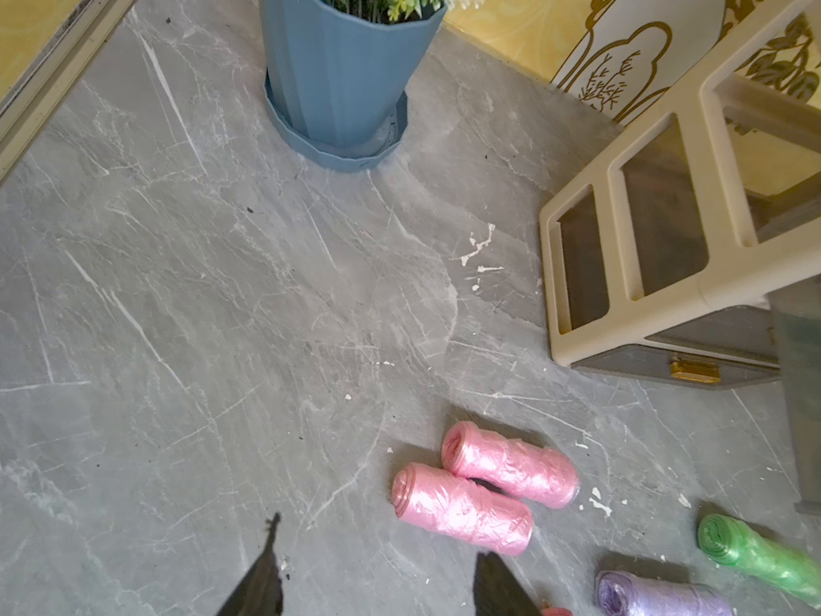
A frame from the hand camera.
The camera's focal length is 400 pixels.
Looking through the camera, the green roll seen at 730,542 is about 34 centimetres away.
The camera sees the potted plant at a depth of 26 centimetres.
